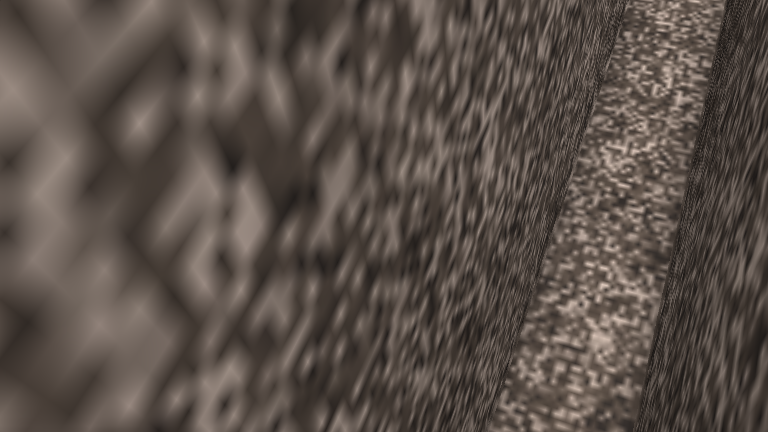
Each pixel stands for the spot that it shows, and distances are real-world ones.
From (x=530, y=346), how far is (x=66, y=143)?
0.502m

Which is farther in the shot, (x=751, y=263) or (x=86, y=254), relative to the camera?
(x=751, y=263)

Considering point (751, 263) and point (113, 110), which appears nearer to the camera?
point (113, 110)

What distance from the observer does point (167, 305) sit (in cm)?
10.0

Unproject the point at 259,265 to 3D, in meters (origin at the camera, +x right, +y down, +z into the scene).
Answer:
(-0.022, 0.009, 0.123)

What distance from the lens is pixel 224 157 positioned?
0.104 meters

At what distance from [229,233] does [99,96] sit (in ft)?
0.123

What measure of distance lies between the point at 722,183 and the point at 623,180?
0.257m

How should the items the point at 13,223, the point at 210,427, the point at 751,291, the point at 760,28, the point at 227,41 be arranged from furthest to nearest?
the point at 760,28 > the point at 751,291 > the point at 210,427 > the point at 227,41 > the point at 13,223

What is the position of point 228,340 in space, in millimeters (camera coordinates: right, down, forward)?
(-27, 22, 119)

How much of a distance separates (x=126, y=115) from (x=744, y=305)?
0.210 meters

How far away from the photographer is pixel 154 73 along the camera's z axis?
86 mm

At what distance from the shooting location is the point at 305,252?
140 millimetres

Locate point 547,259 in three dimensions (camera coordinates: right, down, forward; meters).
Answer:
(0.139, 0.037, 0.585)

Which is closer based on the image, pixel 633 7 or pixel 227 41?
pixel 227 41

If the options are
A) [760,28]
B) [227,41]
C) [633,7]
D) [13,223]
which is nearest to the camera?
[13,223]

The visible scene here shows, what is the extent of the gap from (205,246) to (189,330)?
1.4 cm

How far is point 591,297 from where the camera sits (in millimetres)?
559

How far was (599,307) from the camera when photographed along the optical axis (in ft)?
1.813

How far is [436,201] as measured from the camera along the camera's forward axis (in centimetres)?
22.3

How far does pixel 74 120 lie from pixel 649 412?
17.00 inches

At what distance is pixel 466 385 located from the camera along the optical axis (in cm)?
37.1

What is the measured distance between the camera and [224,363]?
0.393 feet
